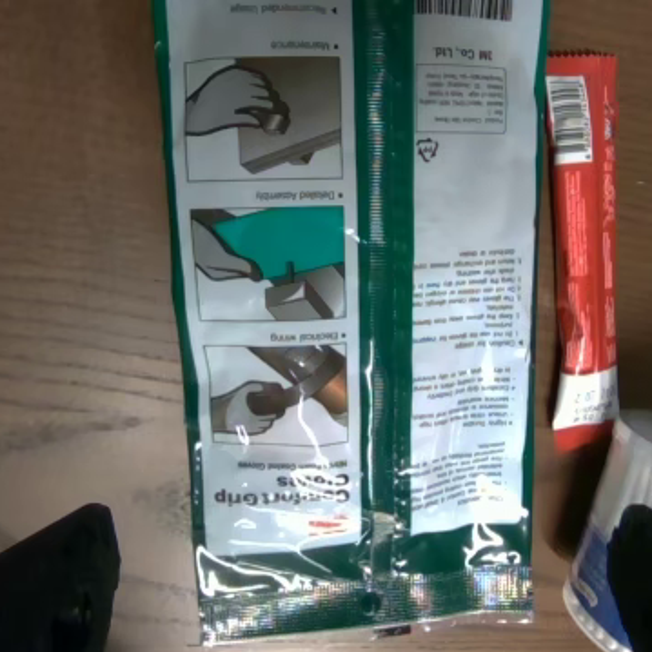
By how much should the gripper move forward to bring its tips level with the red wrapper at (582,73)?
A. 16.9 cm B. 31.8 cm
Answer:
A
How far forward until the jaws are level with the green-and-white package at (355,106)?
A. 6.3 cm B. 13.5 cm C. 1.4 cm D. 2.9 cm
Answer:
B
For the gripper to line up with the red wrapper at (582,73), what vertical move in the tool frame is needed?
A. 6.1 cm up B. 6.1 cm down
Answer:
A
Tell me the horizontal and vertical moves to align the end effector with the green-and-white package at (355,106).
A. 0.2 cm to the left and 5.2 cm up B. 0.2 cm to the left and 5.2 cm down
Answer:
A
